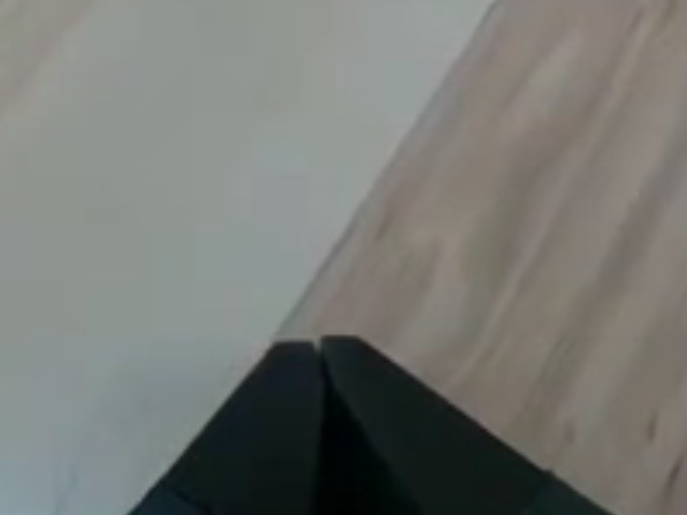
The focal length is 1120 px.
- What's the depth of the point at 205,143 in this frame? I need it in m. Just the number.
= 0.128
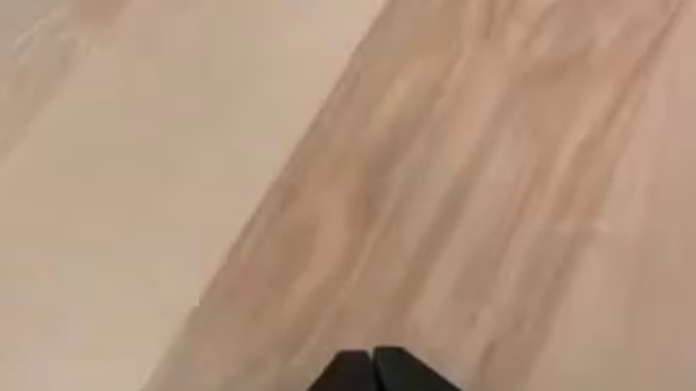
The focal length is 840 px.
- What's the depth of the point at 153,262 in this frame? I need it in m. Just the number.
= 0.124
